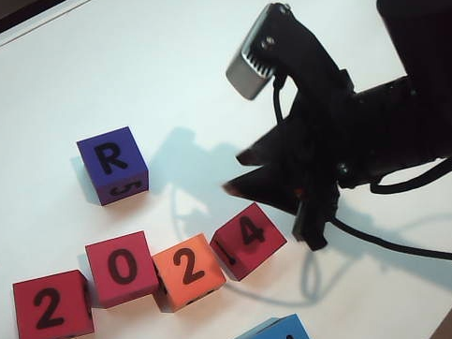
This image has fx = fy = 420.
> Ignore everything else; how wide is the orange block @ [188, 270]? Answer in mm.
around 54 mm
> Which is nearest the camera out of the red block @ [52, 310] and the red foam cube @ [248, 238]?
the red block
> Looking at this photo, what's the depth of the orange block @ [188, 270]? Answer in mm.
around 379 mm
> Looking at the picture, what's the actual width of the blue block @ [111, 155]? Answer in mm.
around 50 mm
